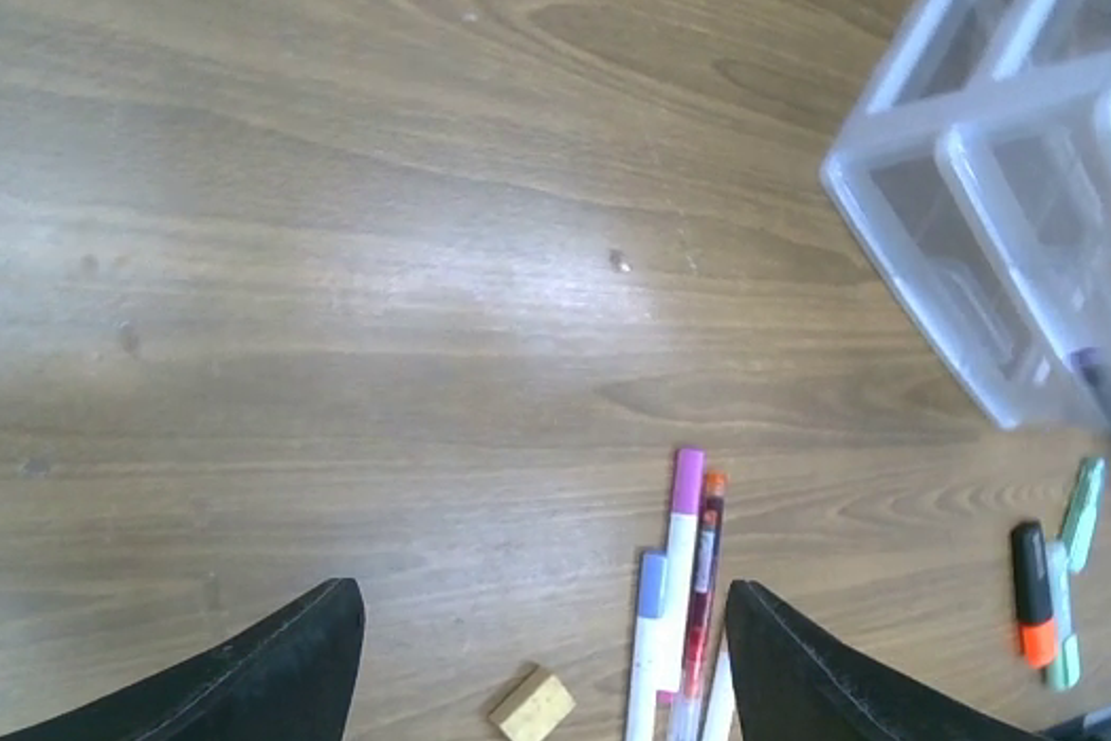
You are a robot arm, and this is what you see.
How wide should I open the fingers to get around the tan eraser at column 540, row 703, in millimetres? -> Approximately 31 millimetres.
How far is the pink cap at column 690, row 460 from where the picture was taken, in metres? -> About 0.386 metres.
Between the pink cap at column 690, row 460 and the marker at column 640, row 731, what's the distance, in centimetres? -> Roughly 13.1 centimetres.
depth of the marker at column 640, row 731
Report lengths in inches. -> The depth is 15.6 inches.
